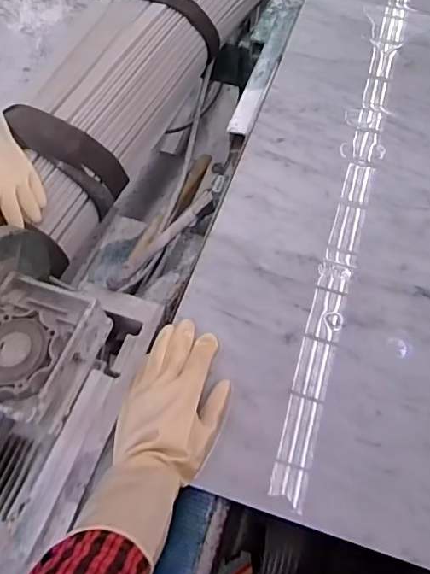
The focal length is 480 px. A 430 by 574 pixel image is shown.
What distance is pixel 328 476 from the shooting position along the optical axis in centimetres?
57.9

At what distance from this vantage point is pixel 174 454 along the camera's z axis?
0.549 meters

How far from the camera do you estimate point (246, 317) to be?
0.641m

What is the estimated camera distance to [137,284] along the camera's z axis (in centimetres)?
95.3

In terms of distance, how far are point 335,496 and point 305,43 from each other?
74.7 centimetres

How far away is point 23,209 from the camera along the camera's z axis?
829 millimetres

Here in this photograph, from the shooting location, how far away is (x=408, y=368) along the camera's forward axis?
0.606m

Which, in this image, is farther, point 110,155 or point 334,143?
point 110,155

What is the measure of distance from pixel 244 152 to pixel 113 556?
21.52 inches

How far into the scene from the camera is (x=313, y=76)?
2.658ft

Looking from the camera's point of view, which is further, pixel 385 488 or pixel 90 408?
pixel 90 408

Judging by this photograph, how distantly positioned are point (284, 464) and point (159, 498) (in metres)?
0.157

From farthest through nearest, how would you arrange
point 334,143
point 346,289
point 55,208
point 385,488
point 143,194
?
point 143,194
point 55,208
point 334,143
point 346,289
point 385,488

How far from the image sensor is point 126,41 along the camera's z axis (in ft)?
3.008

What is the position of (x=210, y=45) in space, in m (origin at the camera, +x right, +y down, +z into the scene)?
(-0.014, -0.540, 0.992)

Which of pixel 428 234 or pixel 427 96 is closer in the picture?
pixel 428 234

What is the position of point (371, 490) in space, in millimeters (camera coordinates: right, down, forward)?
(175, 216, 568)

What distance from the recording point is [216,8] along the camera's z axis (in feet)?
3.080

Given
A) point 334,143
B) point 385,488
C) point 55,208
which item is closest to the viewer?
point 385,488

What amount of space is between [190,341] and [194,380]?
0.191ft

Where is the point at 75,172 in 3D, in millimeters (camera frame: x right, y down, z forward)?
(-247, -210, 857)

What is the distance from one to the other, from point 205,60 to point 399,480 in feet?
2.851

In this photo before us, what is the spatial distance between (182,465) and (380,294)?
320 millimetres
